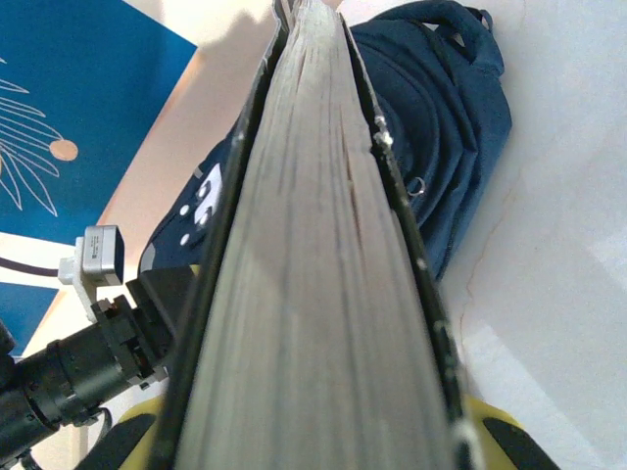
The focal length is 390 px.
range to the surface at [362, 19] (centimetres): 48.0
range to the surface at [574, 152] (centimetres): 27.5
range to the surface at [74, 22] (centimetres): 44.3
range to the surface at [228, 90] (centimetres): 57.0
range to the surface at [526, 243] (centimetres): 28.3
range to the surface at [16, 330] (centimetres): 77.8
